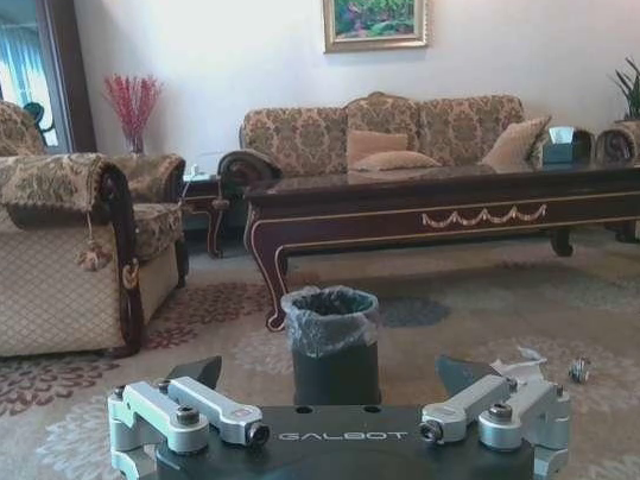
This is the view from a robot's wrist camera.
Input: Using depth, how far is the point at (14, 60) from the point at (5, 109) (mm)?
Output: It comes to 1504 mm.
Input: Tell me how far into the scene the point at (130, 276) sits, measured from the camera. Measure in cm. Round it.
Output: The depth is 154 cm.
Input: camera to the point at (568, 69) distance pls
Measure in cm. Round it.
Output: It's roughly 381 cm from the lens.
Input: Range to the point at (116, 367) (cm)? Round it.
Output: Approximately 148 cm.
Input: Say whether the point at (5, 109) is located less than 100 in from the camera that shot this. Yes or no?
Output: Yes
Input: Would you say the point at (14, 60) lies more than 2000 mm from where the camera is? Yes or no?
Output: Yes
